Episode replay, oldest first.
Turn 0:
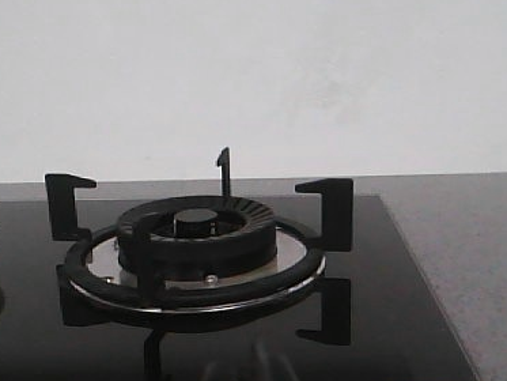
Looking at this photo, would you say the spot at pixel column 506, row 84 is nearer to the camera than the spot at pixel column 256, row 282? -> no
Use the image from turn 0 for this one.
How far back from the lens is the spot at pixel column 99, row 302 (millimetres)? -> 395 millimetres
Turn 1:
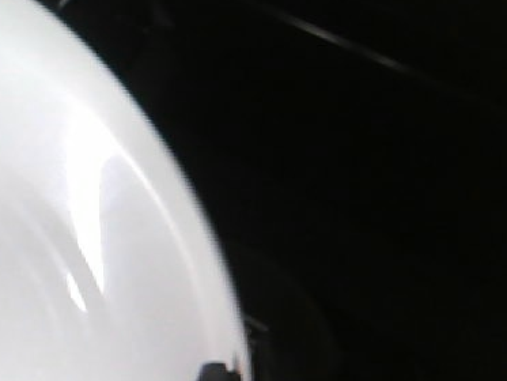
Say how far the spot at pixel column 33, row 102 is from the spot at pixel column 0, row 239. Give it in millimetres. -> 28 millimetres
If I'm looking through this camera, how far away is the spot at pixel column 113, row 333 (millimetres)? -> 126 millimetres
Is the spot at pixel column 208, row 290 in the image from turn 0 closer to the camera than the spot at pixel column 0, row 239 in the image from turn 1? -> no
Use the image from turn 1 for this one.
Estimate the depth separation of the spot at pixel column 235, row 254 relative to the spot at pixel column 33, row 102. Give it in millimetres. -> 127 millimetres
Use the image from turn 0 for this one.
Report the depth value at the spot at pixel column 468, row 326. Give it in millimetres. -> 376 millimetres
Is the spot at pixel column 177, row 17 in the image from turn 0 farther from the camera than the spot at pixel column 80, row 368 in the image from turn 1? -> yes
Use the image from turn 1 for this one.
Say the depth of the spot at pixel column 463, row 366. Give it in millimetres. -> 234 millimetres
